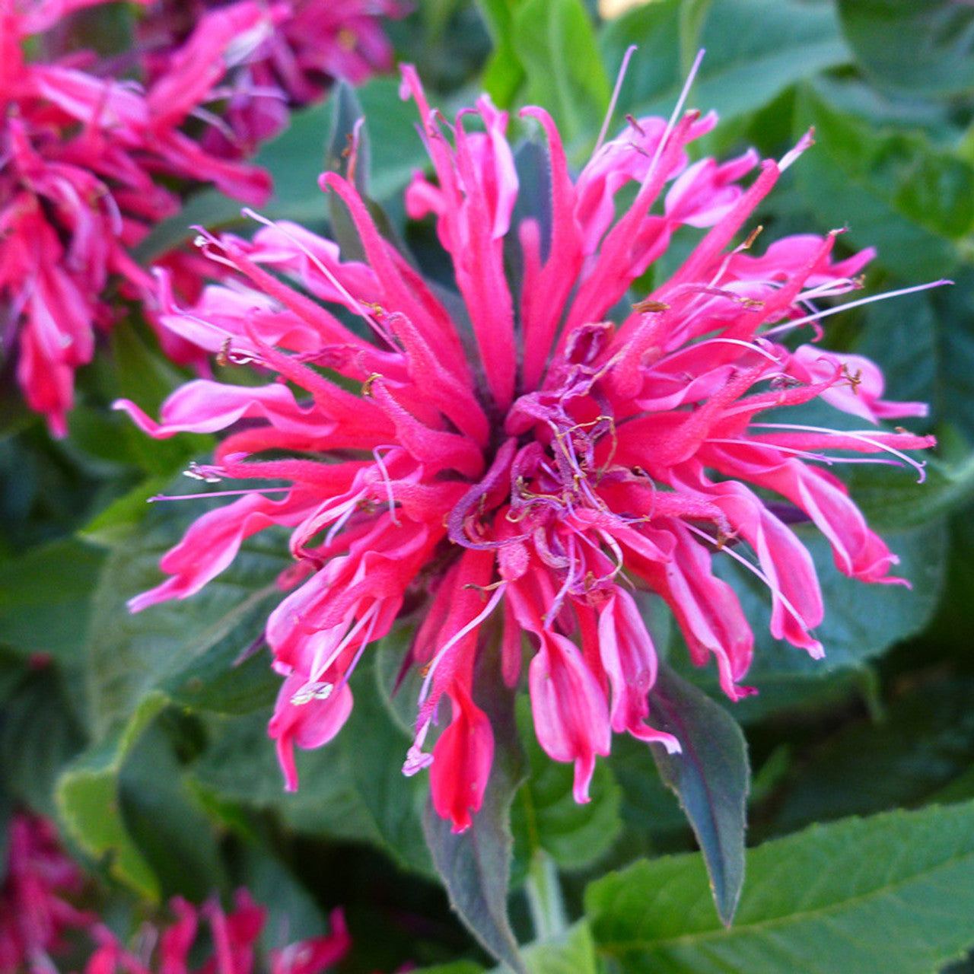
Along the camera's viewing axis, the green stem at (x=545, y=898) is 14.6 cm out.
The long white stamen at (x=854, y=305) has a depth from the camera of 13.0 cm.
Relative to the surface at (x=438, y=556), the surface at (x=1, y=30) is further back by 2.2 cm.
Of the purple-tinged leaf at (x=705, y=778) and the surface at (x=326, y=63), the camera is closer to the purple-tinged leaf at (x=705, y=778).
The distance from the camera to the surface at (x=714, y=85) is 17.3 cm.
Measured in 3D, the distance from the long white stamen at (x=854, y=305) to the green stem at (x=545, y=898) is 6.5 cm.
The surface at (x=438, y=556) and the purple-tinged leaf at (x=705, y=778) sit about 2.9 cm from each other.
